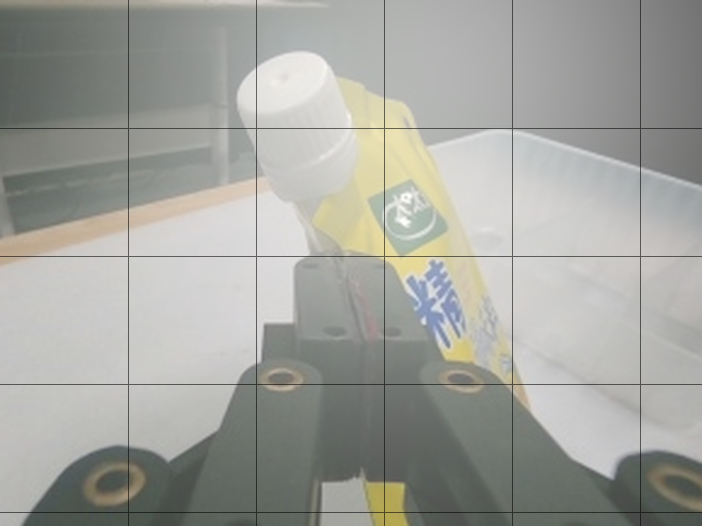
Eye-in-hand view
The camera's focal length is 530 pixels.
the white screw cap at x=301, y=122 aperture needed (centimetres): 2.3
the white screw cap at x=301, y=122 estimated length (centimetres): 3.5
